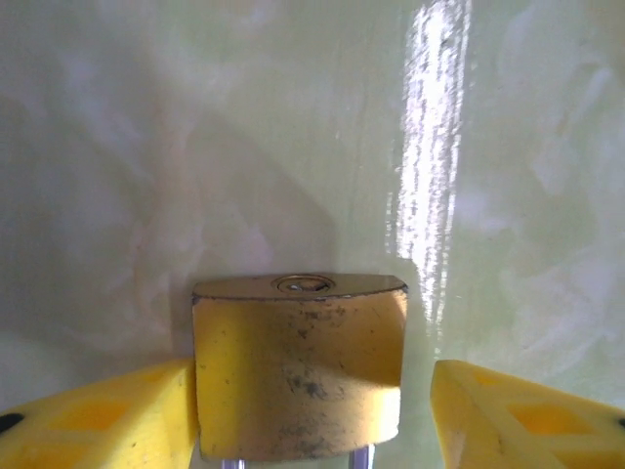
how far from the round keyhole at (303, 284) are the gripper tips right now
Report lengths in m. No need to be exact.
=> Approximately 0.02 m
